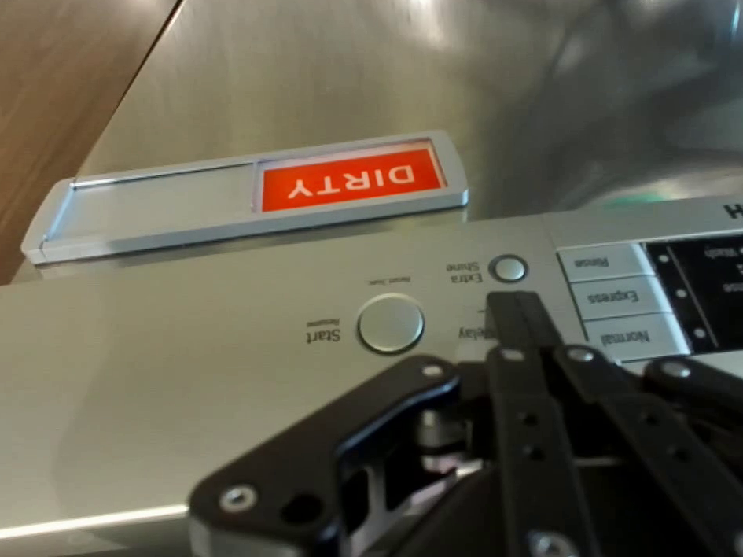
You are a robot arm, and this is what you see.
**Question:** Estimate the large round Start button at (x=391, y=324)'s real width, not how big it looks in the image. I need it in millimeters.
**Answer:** 22 millimeters

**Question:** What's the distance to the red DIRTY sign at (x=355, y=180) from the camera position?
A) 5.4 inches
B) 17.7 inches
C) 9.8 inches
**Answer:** C)

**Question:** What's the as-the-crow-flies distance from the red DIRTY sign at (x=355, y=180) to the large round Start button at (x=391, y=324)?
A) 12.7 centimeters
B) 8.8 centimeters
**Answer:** B)

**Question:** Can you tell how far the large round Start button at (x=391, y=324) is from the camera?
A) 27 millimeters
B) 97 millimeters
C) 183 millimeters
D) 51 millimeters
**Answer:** C)

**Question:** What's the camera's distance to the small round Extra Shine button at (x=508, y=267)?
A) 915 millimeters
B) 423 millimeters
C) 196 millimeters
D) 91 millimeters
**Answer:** C)

